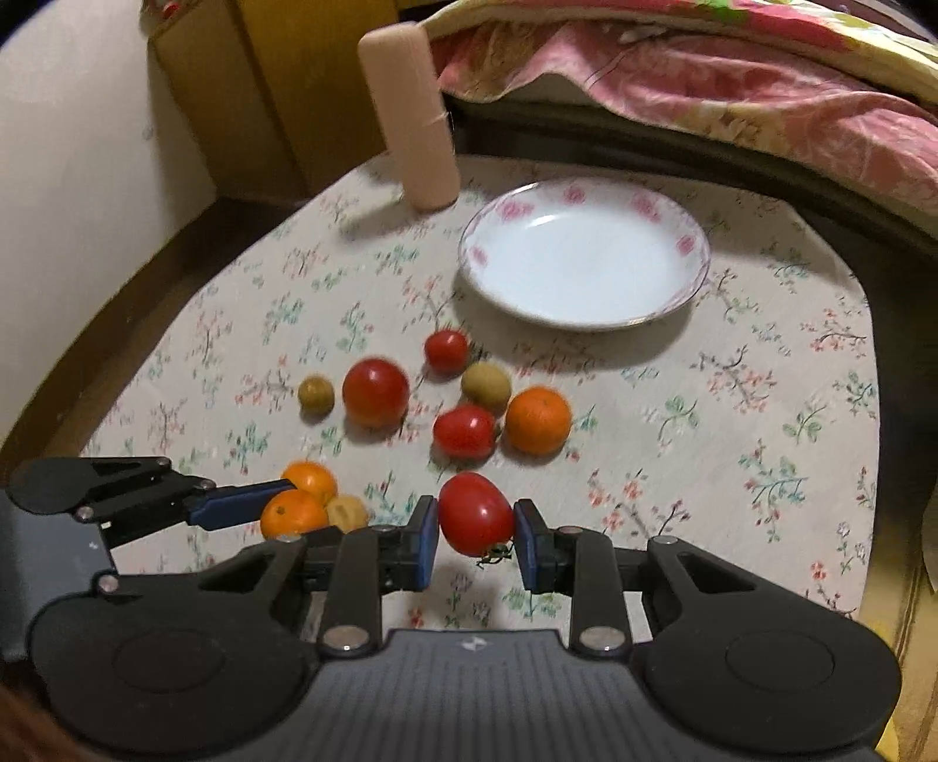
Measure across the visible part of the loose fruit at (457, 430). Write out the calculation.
Actual size ≈ 3.6 cm
Opposite edges: (435, 419), (494, 448)
Size in the image = √((494 - 435)² + (448 - 419)²) = 66 px
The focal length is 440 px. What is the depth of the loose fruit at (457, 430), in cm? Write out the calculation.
Distance = focal length · actual size / size in the image = 440 · 3.6 / 66 = 24.0 cm
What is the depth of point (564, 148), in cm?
35.5
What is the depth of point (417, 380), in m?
0.287
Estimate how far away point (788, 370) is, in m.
0.235
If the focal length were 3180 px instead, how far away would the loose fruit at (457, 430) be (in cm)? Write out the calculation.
Distance = focal length · actual size / size in the image = 3180 · 3.6 / 66 = 173.5 cm
